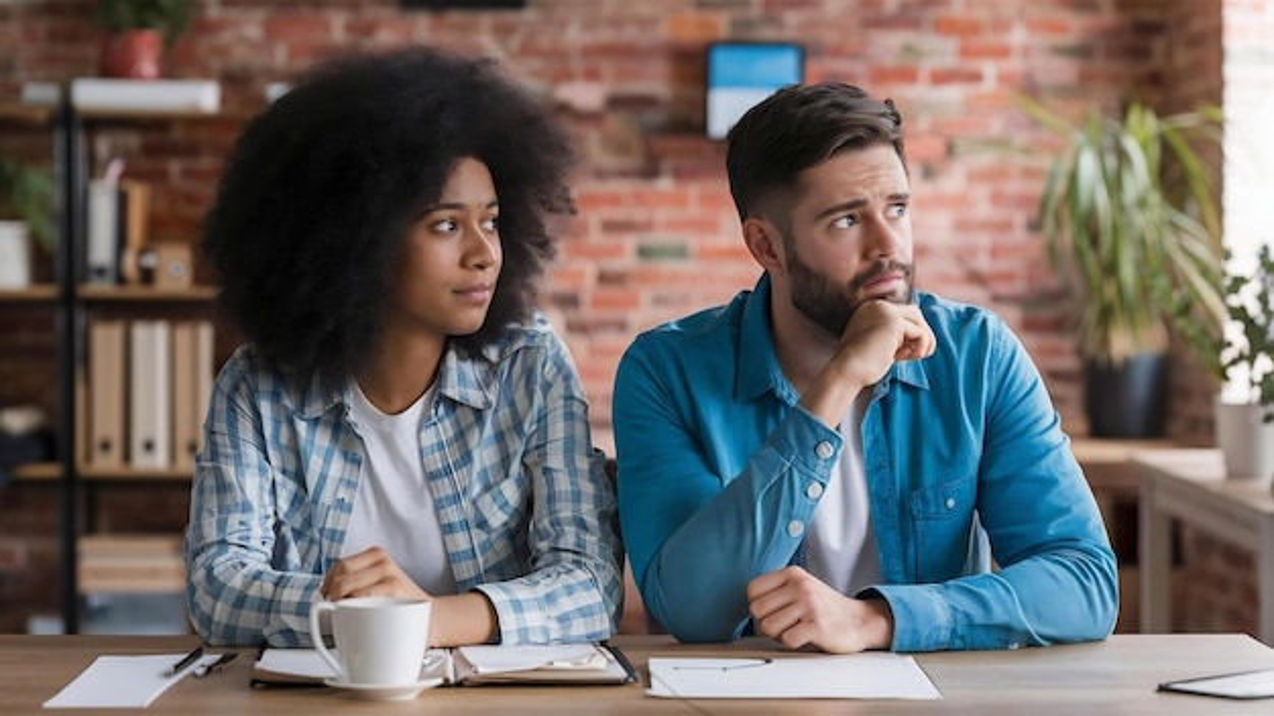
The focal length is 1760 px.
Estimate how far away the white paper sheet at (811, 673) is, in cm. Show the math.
Edges: (648, 675), (929, 677)
True size parallel to the image plane ≈ 26.0 cm
Size in the image = √((929 - 648)² + (677 - 675)²) = 281 px
Distance from the camera = focal length × true size / size in the image = 1760 × 26.0 / 281 = 162.8 cm
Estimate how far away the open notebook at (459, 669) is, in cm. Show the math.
Edges: (254, 665), (631, 665)
True size parallel to the image plane ≈ 35.5 cm
Size in the image = 631 - 254 = 377 px
Distance from the camera = focal length × true size / size in the image = 1760 × 35.5 / 377 = 165.7 cm
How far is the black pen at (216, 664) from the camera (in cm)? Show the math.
Edges: (195, 676), (238, 653)
True size parallel to the image plane ≈ 4.7 cm
Size in the image = √((238 - 195)² + (676 - 653)²) = 49 px
Distance from the camera = focal length × true size / size in the image = 1760 × 4.7 / 49 = 168.8 cm
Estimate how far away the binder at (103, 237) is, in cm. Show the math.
Edges: (104, 179), (102, 283)
True size parallel to the image plane ≈ 27.3 cm
Size in the image = √((104 - 102)² + (283 - 179)²) = 104 px
Distance from the camera = focal length × true size / size in the image = 1760 × 27.3 / 104 = 462.0 cm
